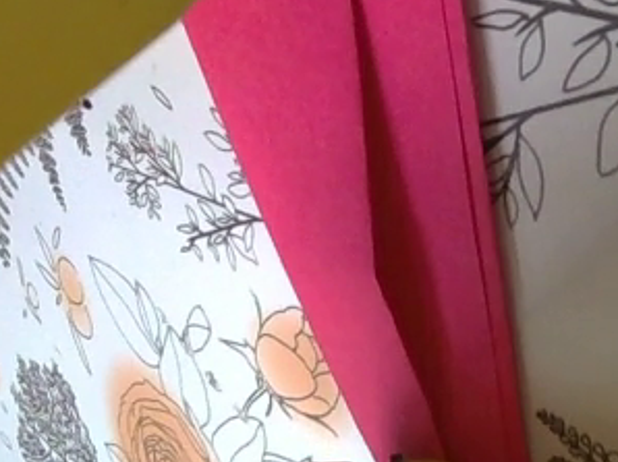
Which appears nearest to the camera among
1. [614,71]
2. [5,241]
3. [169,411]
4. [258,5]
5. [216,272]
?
[614,71]

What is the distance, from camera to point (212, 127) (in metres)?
0.114

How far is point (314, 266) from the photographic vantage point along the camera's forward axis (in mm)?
101

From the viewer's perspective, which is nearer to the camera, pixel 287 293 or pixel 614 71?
pixel 614 71

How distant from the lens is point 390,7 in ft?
0.261

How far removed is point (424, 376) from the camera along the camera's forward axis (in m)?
0.091

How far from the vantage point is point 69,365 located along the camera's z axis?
0.603 feet

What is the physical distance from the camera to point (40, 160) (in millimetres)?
164

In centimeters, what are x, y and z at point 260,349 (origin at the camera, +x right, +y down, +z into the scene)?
(-0.7, 1.7, 12.0)

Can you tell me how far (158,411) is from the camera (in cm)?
15.4

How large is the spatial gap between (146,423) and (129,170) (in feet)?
0.173

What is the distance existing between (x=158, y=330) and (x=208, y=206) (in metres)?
0.034

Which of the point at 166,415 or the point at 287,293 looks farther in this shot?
the point at 166,415

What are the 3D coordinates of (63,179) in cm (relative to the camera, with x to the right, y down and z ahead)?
(-4.7, -1.0, 15.8)

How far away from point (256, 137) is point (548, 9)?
0.044m

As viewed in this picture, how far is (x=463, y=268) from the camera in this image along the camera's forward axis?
8.2cm

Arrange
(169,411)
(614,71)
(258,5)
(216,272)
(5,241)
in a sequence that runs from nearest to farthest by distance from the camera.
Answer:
(614,71) → (258,5) → (216,272) → (169,411) → (5,241)

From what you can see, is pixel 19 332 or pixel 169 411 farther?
pixel 19 332

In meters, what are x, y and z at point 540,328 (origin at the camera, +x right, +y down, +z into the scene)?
(0.023, 0.010, 0.079)

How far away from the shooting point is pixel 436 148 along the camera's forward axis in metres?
0.081

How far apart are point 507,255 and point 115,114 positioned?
3.09 inches

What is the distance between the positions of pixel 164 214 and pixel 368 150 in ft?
0.173

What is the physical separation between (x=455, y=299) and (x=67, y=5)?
57 millimetres
